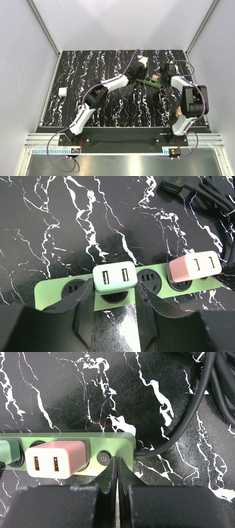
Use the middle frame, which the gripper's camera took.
Input: Measure longest side of the mint-green plug at (x=114, y=276). Report lengths in centimetres.
Output: 4.0
Input: Which lies at a shorter distance from the camera: the pink plug at (x=194, y=267) or the socket at (x=51, y=291)?
Output: pink plug
Input: Test: the pink plug at (x=194, y=267) width greater than 1.7 centimetres? Reply YES or NO.
Output: YES
Input: Any idea how wide the mint-green plug at (x=114, y=276) is? Report lengths in centimetres.
Output: 2.8
Input: What is the true 3D distance from the mint-green plug at (x=114, y=276) to the socket at (x=51, y=291)? Report lengths in centimetres.
Output: 8.4
